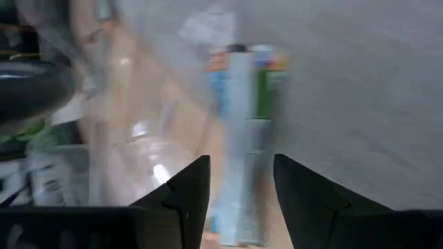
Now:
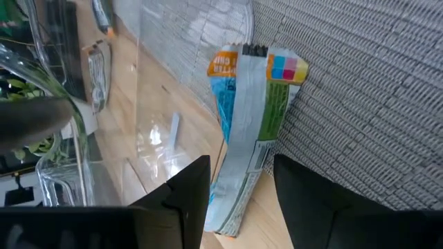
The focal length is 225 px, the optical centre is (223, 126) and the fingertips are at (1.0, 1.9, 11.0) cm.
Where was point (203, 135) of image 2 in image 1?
[194, 122]
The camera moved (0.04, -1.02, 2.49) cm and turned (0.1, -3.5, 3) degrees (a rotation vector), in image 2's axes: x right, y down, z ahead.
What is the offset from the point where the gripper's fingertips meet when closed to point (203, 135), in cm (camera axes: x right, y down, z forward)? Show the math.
Match in image 1: (194, 122)
Lens distortion: small, but there's too little parallax to triangulate reliably
Depth by eye ≈ 18.6 cm
Right of the camera = (x - centre x) * depth / focal length = (203 - 223) * 18.6 / 225 = -1.7 cm
Down from the camera = (y - centre y) * depth / focal length = (135 - 126) * 18.6 / 225 = 0.7 cm
From the fingertips = (right, down, depth) - fingertips = (-1.7, 0.7, 18.6) - (1.0, 1.9, 11.0) = (-2.7, -1.2, 7.6) cm
If I closed now, would that point be between the fingertips? no
